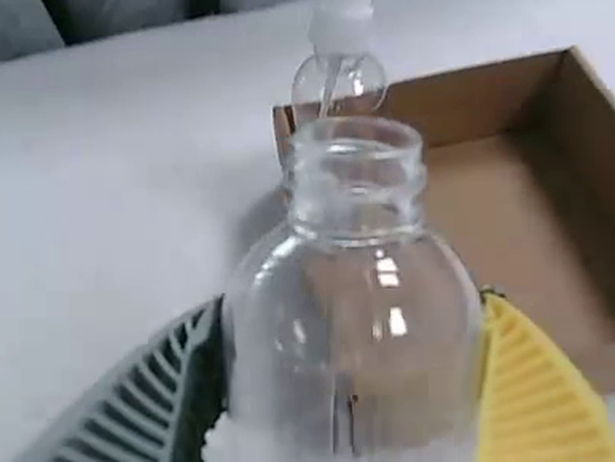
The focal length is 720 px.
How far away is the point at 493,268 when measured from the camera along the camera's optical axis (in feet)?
1.129

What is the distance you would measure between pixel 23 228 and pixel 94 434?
0.322 meters

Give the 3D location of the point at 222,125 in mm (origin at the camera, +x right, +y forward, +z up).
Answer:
(-51, 430, 64)

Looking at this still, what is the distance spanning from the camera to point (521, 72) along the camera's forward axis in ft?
1.199

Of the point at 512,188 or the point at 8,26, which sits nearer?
the point at 512,188

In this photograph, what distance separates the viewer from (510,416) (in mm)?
100

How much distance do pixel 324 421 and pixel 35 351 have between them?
26.6cm

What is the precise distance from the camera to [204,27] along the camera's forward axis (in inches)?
19.49

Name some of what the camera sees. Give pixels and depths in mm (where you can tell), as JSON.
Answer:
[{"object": "capped bottle", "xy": [341, 32], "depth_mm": 274}, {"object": "box", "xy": [556, 209], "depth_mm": 361}, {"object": "clear open-necked bottle", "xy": [349, 305]}]

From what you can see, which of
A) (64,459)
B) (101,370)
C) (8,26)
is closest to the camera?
(64,459)

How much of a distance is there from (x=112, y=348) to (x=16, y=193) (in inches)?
5.01

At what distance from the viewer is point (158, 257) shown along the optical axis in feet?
1.210

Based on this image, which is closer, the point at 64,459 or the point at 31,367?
the point at 64,459

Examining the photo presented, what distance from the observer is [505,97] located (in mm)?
377

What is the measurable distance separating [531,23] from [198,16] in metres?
0.230

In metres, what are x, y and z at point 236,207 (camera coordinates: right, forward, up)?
(-0.038, 0.386, 0.012)

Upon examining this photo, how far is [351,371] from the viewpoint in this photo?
106mm

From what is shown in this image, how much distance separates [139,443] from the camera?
95 millimetres
